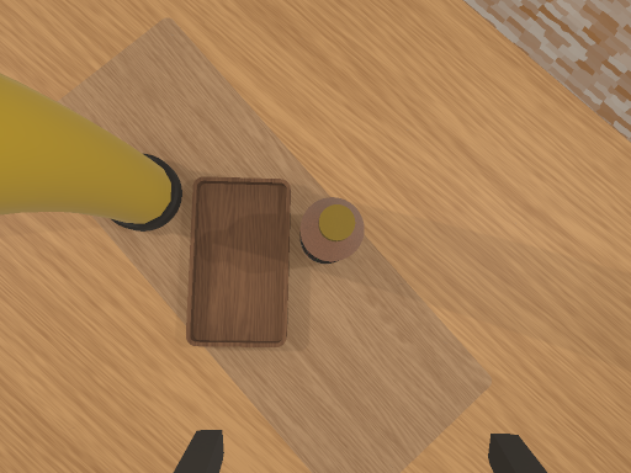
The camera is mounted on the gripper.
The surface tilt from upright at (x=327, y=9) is 90°.
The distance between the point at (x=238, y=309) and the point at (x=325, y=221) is 20.2 cm.
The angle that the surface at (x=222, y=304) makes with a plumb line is 90°.
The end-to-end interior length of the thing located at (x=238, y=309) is 18.4 cm.
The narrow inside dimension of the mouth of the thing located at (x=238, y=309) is 10.3 cm.
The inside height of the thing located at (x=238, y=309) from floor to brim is 1.4 cm.
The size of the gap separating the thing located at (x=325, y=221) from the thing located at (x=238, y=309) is 1.2 cm.
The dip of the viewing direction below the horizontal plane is 84°.
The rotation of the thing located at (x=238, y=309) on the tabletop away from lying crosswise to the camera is 89°.
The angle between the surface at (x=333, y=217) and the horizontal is 0°.
